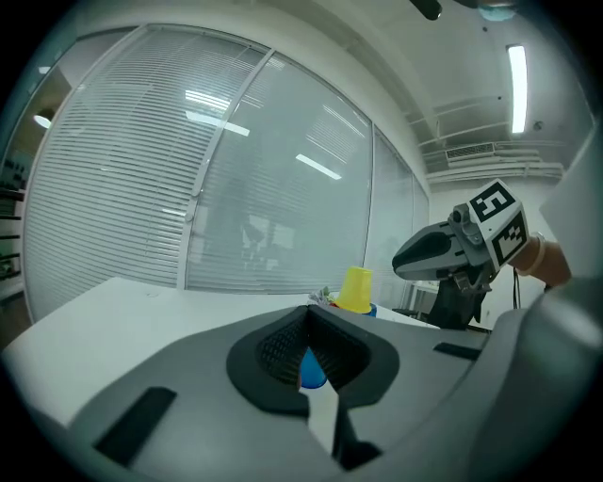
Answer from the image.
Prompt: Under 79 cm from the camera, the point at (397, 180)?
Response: nope

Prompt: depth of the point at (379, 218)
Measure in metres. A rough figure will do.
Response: roughly 1.16 m

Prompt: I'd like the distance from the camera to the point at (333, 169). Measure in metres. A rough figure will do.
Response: roughly 0.84 m

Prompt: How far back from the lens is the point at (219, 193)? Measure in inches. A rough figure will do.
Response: roughly 20 in

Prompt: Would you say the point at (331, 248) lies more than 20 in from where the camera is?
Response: yep

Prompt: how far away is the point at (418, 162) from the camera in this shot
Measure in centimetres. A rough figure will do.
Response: roughly 197 cm

